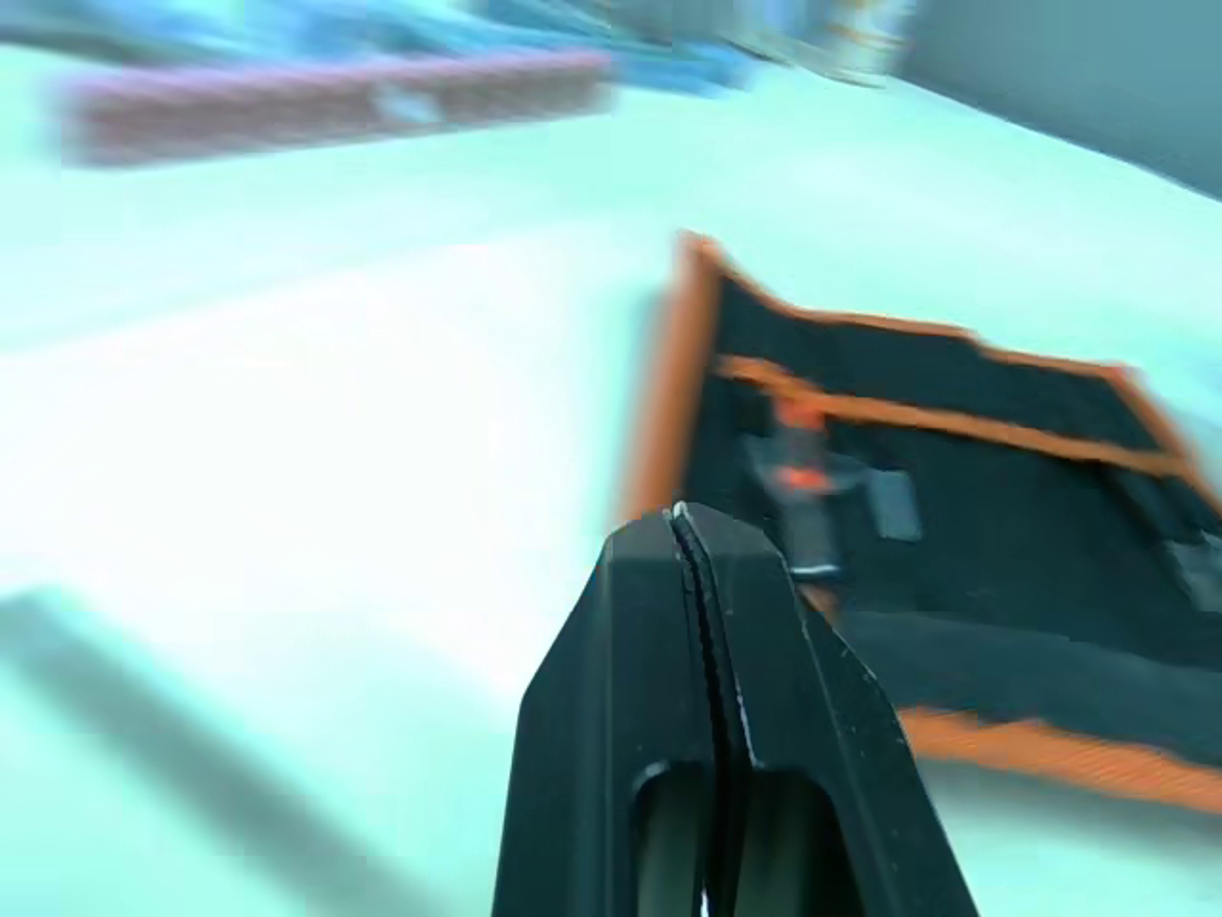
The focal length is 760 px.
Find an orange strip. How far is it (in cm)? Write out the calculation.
Pixel: (854, 409)
Opposite edges: (719, 371), (1169, 475)
Span in pixels = √((1169 - 719)² + (475 - 371)²) = 462 px
Actual span ≈ 15.0 cm
Distance = focal length · actual span / span in pixels = 760 · 15.0 / 462 = 24.7 cm
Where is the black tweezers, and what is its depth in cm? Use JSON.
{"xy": [715, 765], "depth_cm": 5.8}
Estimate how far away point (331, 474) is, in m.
0.181
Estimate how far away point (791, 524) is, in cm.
19.2
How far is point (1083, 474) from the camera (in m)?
0.232
